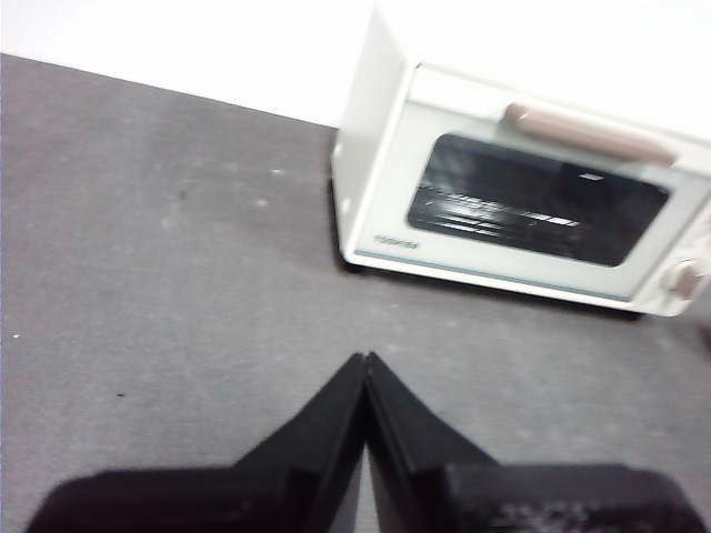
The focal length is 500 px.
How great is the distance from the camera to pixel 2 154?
1.484 ft

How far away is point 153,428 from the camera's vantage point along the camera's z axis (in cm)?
29.1

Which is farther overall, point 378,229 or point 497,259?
point 497,259

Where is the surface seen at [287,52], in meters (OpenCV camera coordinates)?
(-0.100, -0.280, 0.659)

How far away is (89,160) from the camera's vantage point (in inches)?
19.16

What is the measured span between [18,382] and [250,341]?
0.454 feet

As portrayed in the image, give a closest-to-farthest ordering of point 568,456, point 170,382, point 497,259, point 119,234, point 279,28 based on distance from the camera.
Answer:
point 170,382, point 568,456, point 119,234, point 497,259, point 279,28

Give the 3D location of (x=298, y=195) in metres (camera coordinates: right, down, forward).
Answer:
(-0.072, -0.078, 0.550)

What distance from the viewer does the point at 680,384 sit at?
0.477m

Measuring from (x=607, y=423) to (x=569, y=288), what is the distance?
0.133 meters

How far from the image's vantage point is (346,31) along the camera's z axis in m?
0.654

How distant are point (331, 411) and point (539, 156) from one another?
0.354 meters

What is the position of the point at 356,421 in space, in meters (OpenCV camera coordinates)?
(-0.002, 0.032, 0.104)

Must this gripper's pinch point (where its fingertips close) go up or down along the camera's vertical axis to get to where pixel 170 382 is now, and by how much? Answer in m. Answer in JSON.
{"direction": "down", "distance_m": 0.043}

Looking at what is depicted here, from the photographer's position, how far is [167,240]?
16.77 inches

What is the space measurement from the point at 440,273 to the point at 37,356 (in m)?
0.308

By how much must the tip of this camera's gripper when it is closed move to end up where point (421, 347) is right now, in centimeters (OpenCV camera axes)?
(4.6, 3.6, 29.0)

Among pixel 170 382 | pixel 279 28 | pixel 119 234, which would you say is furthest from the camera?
pixel 279 28

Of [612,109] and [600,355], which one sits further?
[600,355]

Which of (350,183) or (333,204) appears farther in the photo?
(333,204)

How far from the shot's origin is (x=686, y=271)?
481 millimetres

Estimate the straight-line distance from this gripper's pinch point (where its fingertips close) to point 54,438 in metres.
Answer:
0.230

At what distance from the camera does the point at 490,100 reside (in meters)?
0.364

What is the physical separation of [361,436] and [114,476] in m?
0.064

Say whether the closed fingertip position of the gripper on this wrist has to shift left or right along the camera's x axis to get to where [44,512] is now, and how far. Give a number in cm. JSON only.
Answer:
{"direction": "left", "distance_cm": 3.4}

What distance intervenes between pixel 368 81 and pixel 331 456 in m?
0.422

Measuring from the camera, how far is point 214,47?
0.642 m
